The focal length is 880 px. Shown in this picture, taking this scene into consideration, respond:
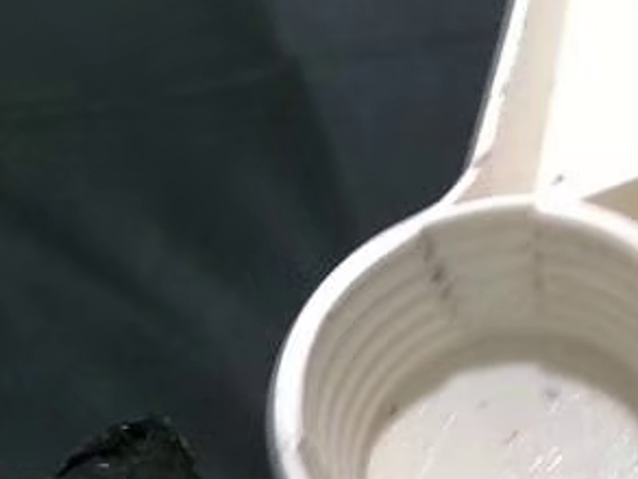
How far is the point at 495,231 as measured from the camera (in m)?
0.134

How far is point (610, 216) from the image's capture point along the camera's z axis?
126 mm

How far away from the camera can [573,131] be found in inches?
6.30

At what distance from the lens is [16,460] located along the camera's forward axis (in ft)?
0.450

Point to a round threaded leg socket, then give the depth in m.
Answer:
(510, 436), 0.133 m

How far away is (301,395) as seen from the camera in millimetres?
125

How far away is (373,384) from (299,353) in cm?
1.5

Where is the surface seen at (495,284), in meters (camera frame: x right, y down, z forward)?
(0.028, 0.007, 0.138)

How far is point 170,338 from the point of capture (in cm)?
14.7

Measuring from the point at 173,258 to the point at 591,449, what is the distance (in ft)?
0.255

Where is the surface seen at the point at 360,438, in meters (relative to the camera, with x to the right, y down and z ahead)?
(0.006, 0.030, 0.133)

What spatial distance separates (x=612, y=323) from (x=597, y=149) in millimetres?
38

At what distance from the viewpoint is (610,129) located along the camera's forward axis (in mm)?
159

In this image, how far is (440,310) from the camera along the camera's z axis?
139 millimetres

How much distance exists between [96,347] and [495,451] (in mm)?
67
